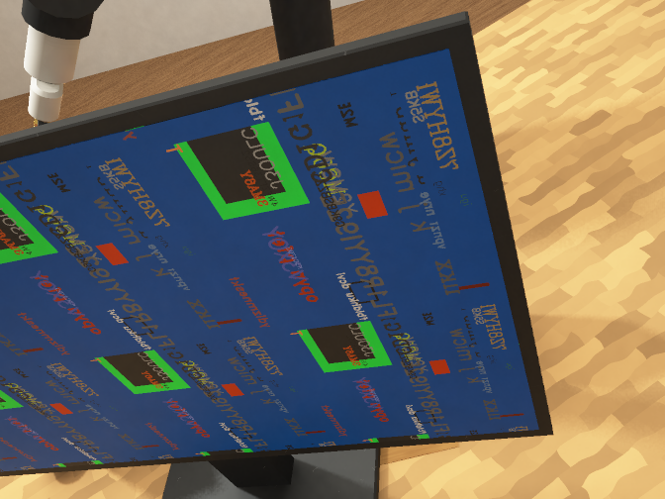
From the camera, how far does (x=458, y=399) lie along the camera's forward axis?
16.60 inches

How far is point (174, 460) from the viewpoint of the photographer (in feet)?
1.771

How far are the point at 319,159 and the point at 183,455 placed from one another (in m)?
0.349

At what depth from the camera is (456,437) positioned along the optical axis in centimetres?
46.4

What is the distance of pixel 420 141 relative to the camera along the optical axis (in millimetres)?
265

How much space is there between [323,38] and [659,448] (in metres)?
0.510

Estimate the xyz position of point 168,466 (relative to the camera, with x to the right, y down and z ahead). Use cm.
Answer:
(-16.9, 22.4, 65.5)

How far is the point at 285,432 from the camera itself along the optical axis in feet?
1.575

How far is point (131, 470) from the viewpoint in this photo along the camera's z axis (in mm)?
667

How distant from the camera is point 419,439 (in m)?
0.471

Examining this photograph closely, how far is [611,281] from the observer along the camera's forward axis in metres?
0.620

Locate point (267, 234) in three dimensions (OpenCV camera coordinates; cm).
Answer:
(-3.2, -0.8, 31.6)

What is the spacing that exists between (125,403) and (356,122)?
0.310 meters

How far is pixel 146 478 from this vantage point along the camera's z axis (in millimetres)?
654

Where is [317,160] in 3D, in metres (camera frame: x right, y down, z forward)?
(-0.007, -0.039, 0.278)

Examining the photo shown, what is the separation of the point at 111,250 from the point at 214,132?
0.107 metres
